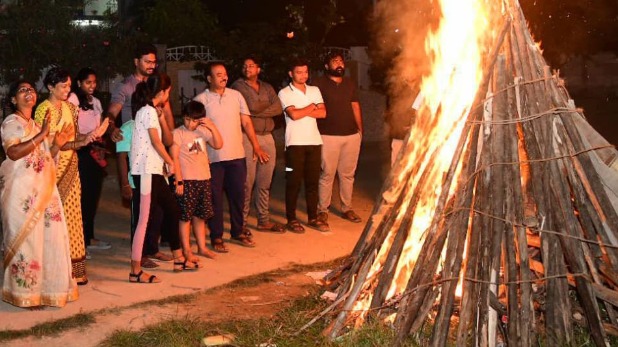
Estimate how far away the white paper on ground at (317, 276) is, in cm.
656.2
